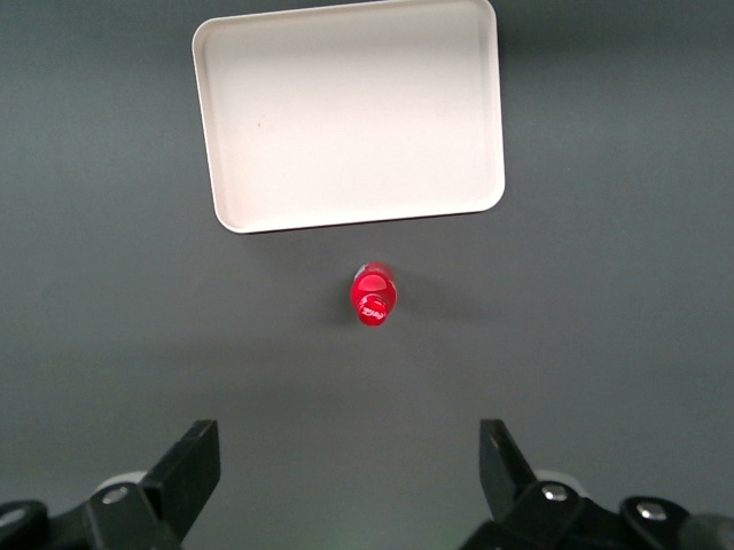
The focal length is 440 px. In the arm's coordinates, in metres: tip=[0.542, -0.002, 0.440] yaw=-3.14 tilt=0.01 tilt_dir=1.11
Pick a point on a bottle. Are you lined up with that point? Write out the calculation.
Bottle: pixel (373, 295)
Where the gripper would land: (366, 282)
Offset right in the picture ≈ 0.007 m
Offset up in the picture ≈ -0.009 m
Picture right, in the arm's axes = (cos(yaw), sin(yaw)) = (cos(-3.14), sin(-3.14)) = (-1.000, -0.002)
Picture up, in the arm's axes = (-sin(yaw), cos(yaw)) = (0.002, -1.000)
Move = offset right × picture right + offset up × picture up = 0.007 × (-1.000, -0.002) + (-0.009) × (0.002, -1.000) = (-0.007, 0.009) m
Target = tip + move = (0.542, -0.002) + (-0.007, 0.009) = (0.535, 0.007) m
Distance to move = √((-0.007)² + 0.009²) = 0.011 m
Lined up (within 0.02 m)? 0.011 < 0.02, so yes
